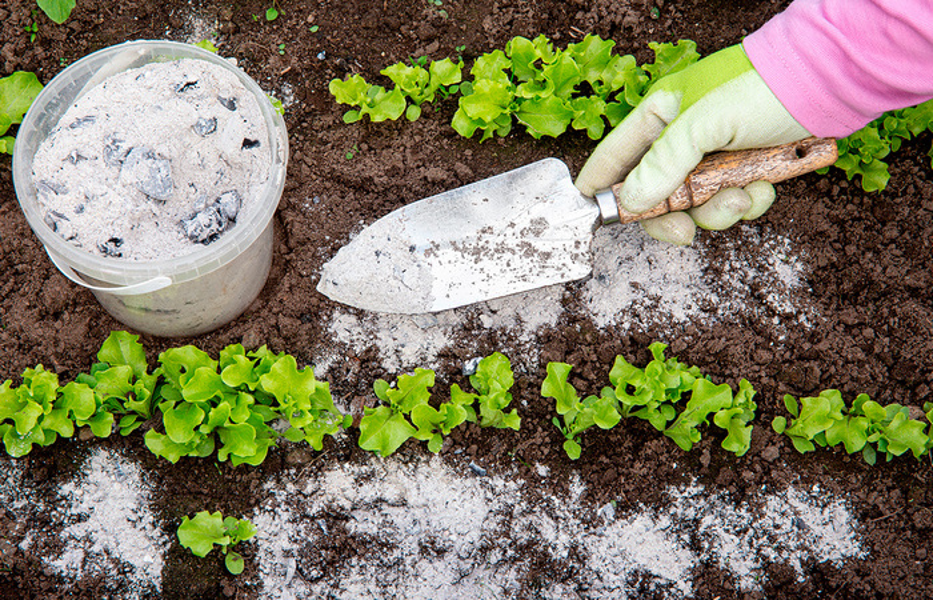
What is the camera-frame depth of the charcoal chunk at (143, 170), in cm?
89.8
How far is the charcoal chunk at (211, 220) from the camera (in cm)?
90.5
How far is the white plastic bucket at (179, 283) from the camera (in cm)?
91.6
